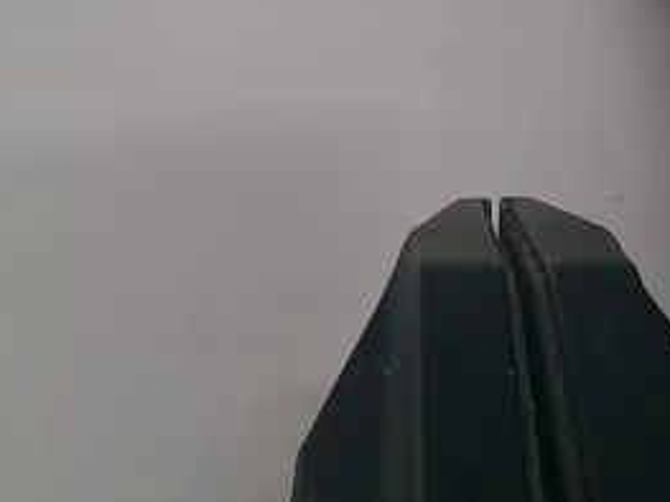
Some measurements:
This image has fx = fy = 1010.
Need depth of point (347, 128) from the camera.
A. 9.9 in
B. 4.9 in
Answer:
B. 4.9 in
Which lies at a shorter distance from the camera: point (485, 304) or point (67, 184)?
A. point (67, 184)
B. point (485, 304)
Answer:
B. point (485, 304)
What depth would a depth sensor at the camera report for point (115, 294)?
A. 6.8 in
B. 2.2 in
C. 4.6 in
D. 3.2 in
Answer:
C. 4.6 in
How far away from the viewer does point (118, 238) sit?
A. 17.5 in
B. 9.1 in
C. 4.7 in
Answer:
C. 4.7 in
